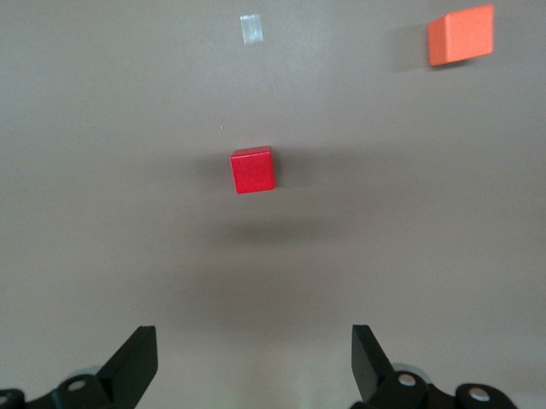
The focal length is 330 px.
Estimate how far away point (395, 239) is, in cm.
48.8
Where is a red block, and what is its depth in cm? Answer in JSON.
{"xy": [251, 164], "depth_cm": 40.8}
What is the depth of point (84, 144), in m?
0.446
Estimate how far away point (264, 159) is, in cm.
40.6
